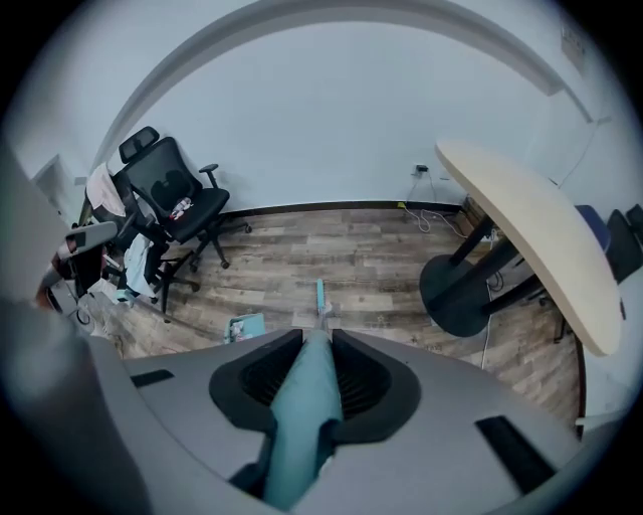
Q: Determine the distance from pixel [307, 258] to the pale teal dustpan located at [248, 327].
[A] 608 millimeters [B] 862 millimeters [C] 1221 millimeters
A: [A] 608 millimeters
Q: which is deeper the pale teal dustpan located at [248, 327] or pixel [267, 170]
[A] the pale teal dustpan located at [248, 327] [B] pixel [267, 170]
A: [B] pixel [267, 170]
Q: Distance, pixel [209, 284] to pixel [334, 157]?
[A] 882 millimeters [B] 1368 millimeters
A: [B] 1368 millimeters
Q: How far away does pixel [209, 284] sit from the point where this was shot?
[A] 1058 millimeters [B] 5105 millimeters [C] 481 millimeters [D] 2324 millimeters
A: [A] 1058 millimeters
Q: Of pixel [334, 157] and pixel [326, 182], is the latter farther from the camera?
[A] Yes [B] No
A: [A] Yes
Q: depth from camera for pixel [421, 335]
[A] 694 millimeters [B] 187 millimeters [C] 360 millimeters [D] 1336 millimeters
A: [A] 694 millimeters
